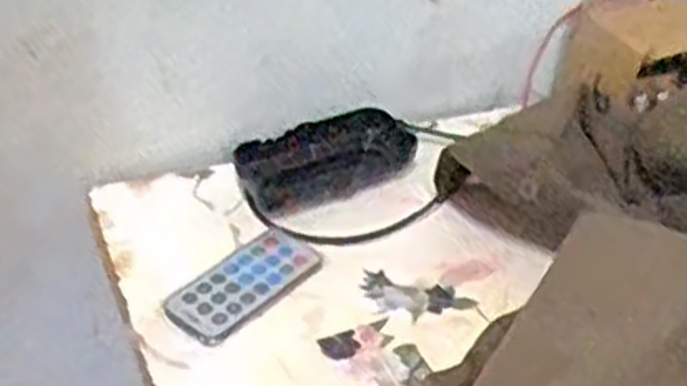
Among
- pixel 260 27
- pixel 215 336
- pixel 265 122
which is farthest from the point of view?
pixel 265 122

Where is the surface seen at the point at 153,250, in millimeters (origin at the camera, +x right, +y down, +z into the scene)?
(-102, 31, 565)

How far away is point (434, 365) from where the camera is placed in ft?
1.66

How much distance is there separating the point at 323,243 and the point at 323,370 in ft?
0.29

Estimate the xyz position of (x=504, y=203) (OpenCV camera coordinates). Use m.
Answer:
(0.088, 0.006, 0.557)

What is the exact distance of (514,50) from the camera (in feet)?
2.20

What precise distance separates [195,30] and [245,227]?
11.4 centimetres

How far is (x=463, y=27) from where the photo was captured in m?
0.65

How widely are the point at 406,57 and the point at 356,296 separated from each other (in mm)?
180

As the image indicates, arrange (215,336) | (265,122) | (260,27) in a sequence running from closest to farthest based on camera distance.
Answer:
(215,336) → (260,27) → (265,122)

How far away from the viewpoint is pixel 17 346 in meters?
0.68

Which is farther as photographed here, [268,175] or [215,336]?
[268,175]

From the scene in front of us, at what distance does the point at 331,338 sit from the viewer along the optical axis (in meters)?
0.52

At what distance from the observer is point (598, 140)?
22.14 inches

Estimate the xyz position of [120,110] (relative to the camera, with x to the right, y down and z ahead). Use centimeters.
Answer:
(-12.6, -4.7, 59.0)

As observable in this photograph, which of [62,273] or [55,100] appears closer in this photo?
[55,100]

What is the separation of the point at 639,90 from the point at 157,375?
1.130 ft

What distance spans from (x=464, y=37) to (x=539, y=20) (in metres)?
0.05

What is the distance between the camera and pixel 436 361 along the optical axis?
508 millimetres

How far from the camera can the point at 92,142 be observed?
59.6 centimetres

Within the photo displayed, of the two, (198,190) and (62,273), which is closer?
(198,190)

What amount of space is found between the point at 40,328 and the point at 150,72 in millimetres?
209

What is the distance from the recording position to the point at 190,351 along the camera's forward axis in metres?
0.51
